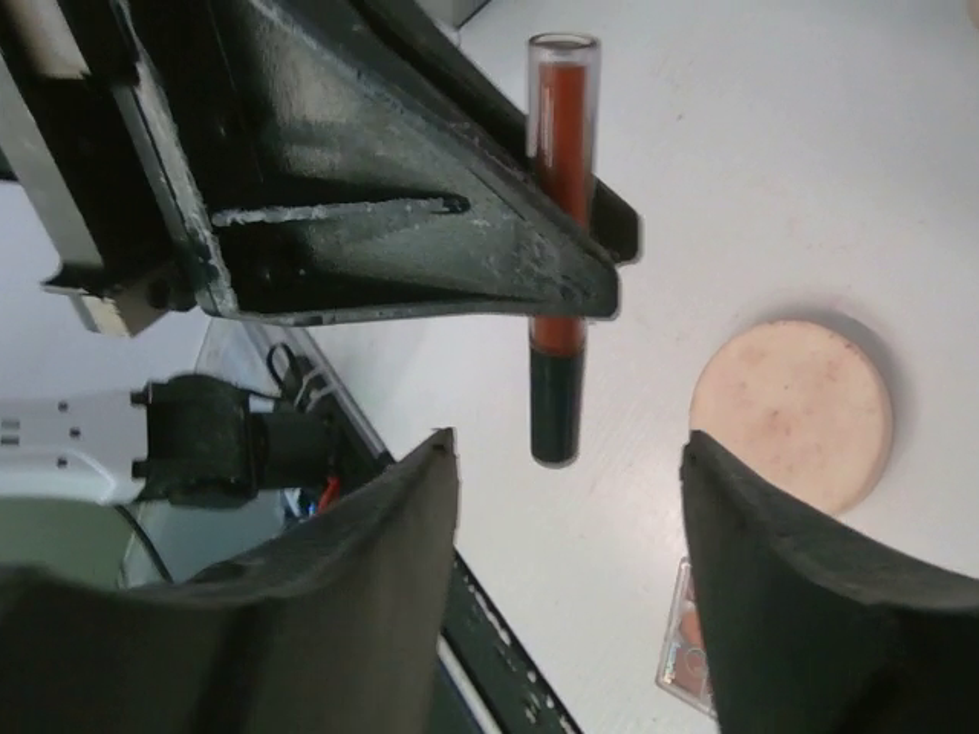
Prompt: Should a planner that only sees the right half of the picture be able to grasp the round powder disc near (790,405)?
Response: yes

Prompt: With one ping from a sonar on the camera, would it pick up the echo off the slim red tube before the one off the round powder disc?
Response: yes

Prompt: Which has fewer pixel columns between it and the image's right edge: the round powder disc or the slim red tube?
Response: the round powder disc

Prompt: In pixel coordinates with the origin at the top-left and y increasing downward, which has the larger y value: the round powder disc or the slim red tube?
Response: the round powder disc

